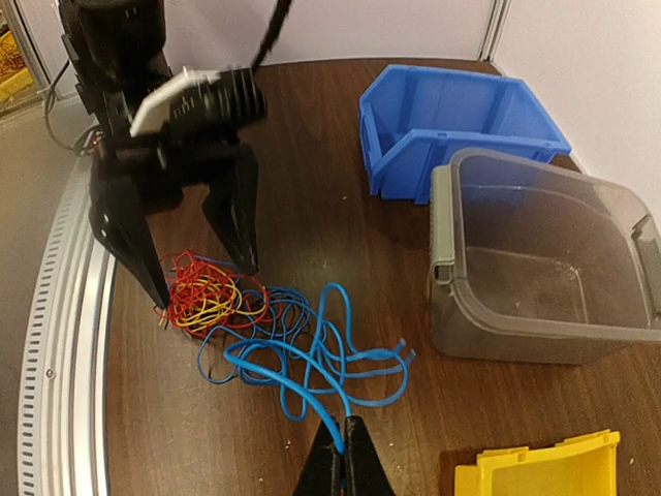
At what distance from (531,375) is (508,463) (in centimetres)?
13.8

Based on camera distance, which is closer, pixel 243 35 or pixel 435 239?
pixel 435 239

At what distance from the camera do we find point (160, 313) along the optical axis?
1.094 feet

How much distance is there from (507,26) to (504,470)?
82.1 cm

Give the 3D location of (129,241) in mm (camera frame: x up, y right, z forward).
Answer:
(2, -113, 170)

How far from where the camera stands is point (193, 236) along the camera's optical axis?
0.388 metres

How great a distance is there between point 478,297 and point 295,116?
1.222ft

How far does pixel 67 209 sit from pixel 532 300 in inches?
24.64

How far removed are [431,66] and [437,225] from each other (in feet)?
1.819

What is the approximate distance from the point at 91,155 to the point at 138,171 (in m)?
0.413

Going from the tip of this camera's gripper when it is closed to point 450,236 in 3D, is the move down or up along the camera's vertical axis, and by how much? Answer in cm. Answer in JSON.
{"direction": "up", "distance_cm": 6.1}

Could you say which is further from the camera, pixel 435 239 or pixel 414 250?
pixel 414 250

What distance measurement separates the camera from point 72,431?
252mm

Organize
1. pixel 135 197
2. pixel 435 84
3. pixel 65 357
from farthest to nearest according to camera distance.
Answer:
pixel 435 84 → pixel 65 357 → pixel 135 197

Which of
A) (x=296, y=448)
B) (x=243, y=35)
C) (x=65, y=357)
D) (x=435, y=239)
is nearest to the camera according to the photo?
(x=435, y=239)

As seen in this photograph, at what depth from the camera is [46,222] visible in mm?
391

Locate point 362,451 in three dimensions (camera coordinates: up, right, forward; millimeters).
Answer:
(-48, 6, 72)

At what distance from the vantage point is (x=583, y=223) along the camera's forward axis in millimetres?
323

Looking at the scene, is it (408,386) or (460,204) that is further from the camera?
(408,386)

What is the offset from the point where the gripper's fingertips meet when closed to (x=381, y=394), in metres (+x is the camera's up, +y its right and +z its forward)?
(-0.082, 0.040, 0.209)

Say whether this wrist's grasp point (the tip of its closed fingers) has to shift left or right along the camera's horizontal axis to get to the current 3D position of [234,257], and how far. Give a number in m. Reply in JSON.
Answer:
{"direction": "left", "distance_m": 0.073}

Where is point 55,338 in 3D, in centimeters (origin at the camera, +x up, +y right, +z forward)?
(-10.6, -32.2, 30.3)

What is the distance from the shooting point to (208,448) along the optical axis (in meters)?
0.264

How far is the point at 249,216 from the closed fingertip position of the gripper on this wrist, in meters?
0.165

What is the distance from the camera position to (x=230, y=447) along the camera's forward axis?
0.876 feet

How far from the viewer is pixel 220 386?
0.298m

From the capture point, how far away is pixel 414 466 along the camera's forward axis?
263mm
